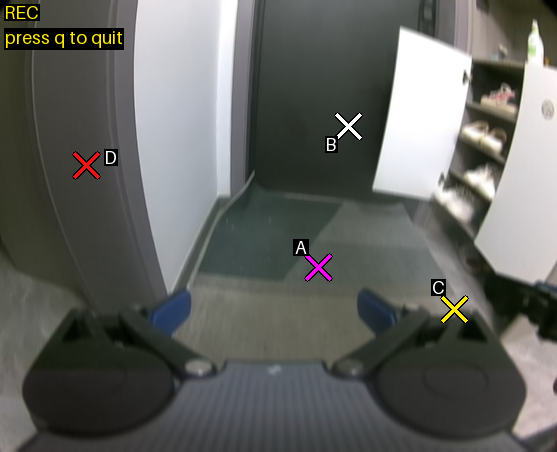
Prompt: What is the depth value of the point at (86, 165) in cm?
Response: 35.9

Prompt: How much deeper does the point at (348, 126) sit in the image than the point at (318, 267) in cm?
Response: 22.8

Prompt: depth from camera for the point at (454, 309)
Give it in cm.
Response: 80.5

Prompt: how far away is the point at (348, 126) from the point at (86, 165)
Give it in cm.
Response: 115.9

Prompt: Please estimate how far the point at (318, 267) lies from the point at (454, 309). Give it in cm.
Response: 58.8

